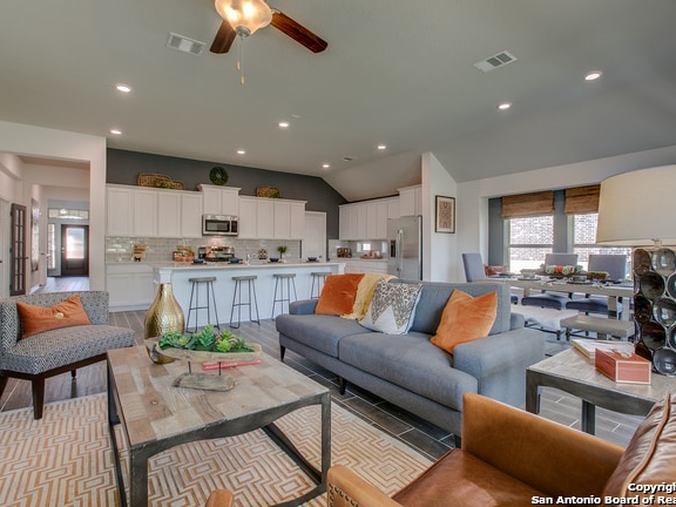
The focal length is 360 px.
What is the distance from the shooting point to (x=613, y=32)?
9.75ft

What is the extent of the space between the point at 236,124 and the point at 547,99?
4258 millimetres

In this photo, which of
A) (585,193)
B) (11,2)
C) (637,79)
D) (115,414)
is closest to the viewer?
(115,414)

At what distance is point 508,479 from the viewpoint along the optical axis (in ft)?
3.75

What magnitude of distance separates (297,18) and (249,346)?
257 centimetres

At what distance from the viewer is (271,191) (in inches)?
330

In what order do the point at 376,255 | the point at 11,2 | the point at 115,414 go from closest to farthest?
the point at 115,414 < the point at 11,2 < the point at 376,255

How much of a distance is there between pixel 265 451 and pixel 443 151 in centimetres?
584

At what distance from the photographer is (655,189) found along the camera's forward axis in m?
1.43

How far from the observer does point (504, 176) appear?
6.50m

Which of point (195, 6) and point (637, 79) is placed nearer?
point (195, 6)

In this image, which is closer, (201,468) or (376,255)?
(201,468)

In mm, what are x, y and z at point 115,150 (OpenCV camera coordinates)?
(-4220, -1950, 6832)

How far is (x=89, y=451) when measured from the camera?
2.07 m

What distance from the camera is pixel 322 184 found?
955cm

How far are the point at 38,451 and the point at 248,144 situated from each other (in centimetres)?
539

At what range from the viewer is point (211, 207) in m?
7.50

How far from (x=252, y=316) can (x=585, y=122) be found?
18.3ft

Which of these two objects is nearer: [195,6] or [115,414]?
[115,414]

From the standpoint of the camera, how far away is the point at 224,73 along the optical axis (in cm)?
378

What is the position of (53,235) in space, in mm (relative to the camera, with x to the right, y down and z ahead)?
(-10829, -690, 13735)

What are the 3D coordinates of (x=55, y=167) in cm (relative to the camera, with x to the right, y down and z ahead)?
(-634, -194, 811)

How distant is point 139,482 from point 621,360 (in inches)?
75.4
